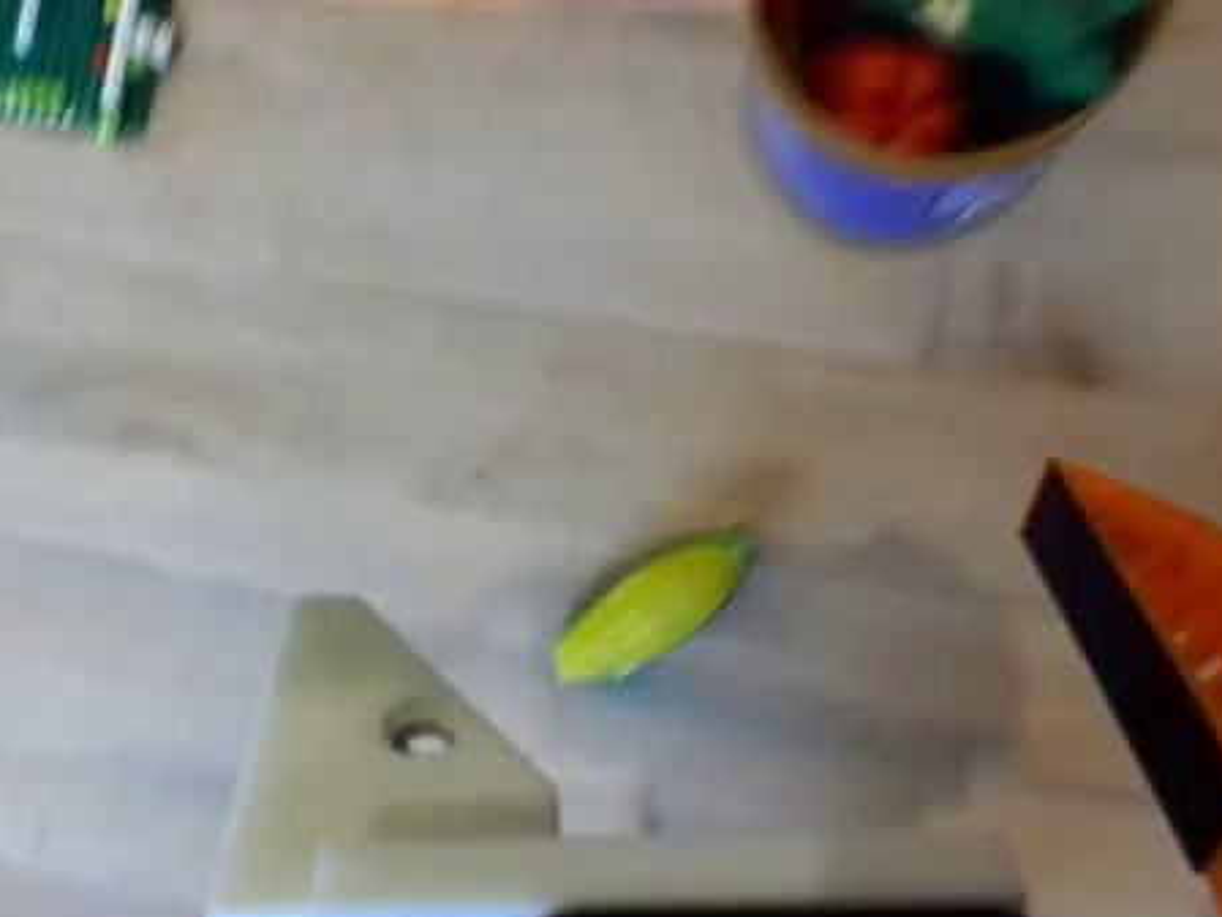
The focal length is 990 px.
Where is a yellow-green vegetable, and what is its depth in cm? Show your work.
Location: (668, 597)
Edge pixels: (559, 678), (748, 536)
Size in pixels = √((748 − 559)² + (678 − 536)²) = 236 px
Physical size ≈ 10.0 cm
Distance from the camera = focal length × physical size ÷ size in pixels = 990 × 10.0 ÷ 236 = 41.9 cm
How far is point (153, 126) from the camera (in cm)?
50.9
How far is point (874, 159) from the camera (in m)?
0.355
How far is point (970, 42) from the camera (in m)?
0.372
